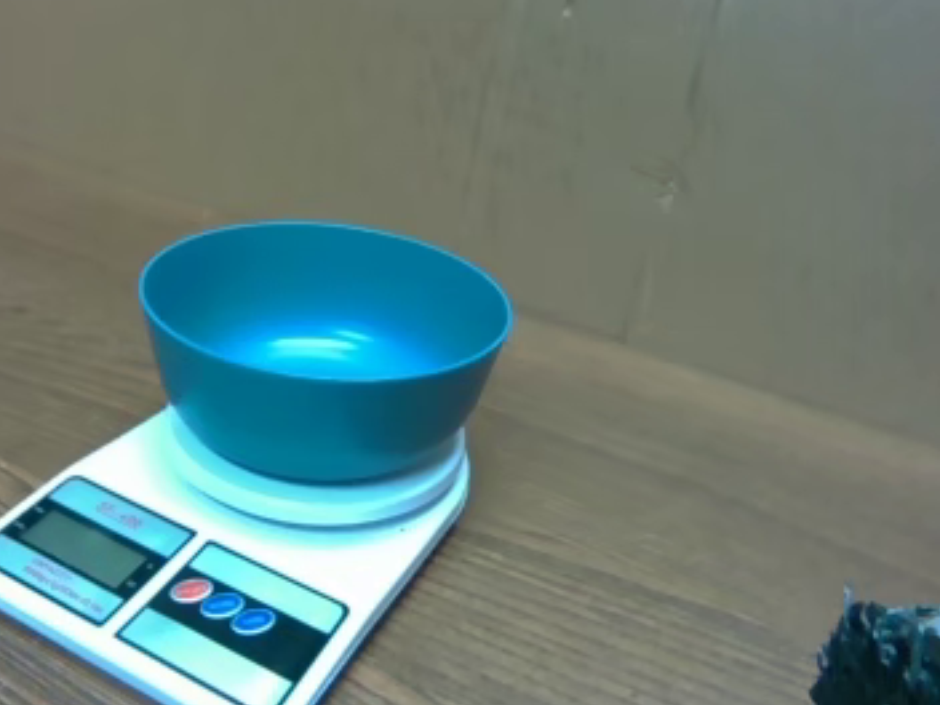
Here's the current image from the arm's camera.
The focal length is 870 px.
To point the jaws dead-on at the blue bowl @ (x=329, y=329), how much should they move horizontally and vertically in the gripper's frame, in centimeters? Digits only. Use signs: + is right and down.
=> (-4.6, 12.6)
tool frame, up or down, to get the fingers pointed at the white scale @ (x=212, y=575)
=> down
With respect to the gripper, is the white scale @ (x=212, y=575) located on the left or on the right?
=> left
